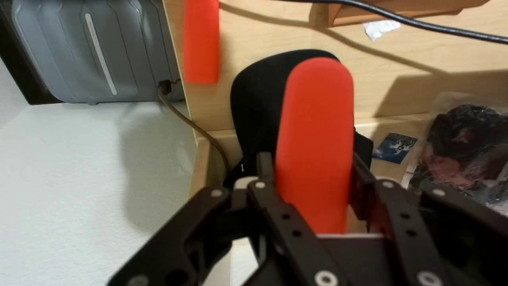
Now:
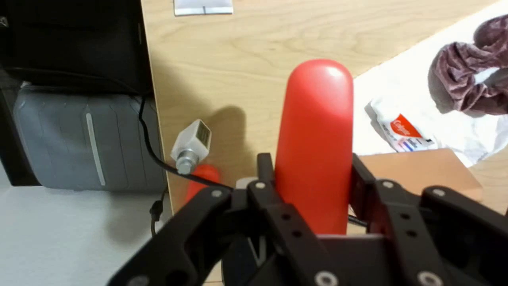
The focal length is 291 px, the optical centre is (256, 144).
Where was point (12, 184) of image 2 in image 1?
[30, 103]
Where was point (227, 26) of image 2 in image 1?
out of view
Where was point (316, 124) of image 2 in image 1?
moved
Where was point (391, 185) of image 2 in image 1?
on the gripper
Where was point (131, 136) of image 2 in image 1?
[135, 37]
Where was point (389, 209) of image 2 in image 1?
on the gripper
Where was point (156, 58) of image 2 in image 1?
out of view
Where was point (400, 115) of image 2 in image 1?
out of view
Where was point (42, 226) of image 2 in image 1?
[63, 134]
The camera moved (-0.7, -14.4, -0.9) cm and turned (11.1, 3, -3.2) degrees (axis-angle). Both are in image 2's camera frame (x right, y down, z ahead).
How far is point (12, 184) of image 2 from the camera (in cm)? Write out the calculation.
Match in image 1: (30, 103)
Lens distortion: small
Corrected for the turn = (30, 103) rotated by (-11.1, -3, 3.2) degrees = (9, 146)
Shift in y = 146 - 184 = -38 px
Pixels from centre = 146 - 144 = 2 px
Depth = (focal length * move down - pixels from centre * move ahead) / shift = (291 * (-14.4) - 2 * (-0.9)) / (-38) = (-4190.4 - (-1.8)) / (-38) = -4188.6 / (-38) = 110.2 cm
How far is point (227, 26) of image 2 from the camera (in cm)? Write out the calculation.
Match in image 1: out of view, so can't triangulate
Depth by eye ≈ 28.3 cm
